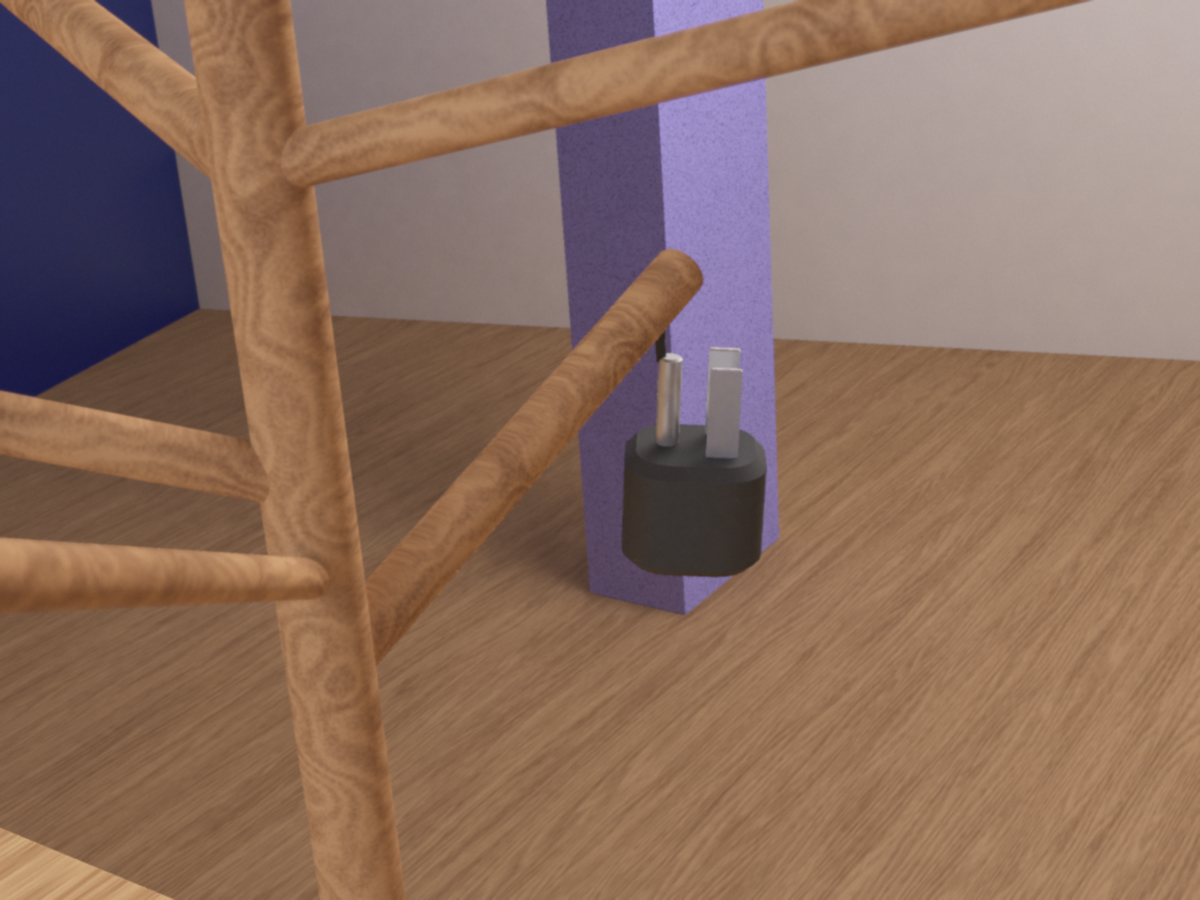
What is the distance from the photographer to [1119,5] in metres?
3.232

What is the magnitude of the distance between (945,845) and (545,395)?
1.769 m

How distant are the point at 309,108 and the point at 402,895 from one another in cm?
378.2

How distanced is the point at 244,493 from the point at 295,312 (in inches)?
1.21

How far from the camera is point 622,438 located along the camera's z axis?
2491mm

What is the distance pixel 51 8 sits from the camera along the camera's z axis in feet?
0.985

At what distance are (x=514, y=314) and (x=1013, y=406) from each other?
47.86 inches

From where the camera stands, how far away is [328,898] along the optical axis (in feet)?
0.960

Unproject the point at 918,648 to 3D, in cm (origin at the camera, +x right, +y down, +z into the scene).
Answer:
(44.7, 27.9, 240.7)

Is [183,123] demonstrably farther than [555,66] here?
Yes

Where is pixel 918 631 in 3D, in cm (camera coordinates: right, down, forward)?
(45.6, 26.0, 245.3)

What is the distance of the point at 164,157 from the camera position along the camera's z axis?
4.060 meters

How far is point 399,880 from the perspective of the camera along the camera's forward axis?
0.971ft

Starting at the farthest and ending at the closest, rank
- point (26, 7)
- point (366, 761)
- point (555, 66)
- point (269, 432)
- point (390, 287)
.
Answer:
point (390, 287) > point (26, 7) > point (366, 761) > point (269, 432) > point (555, 66)

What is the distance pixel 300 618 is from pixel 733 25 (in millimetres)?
116

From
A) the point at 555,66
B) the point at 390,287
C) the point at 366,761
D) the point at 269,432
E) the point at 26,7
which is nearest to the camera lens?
the point at 555,66

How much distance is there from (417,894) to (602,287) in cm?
89.5

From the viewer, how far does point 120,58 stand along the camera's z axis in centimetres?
27.9

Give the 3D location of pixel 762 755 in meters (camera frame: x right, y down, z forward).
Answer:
(0.206, 0.387, 2.175)

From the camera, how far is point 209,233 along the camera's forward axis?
13.618 feet

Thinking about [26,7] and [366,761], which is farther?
[26,7]

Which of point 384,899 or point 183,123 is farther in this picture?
point 384,899

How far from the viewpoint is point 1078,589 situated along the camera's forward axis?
254.1 cm
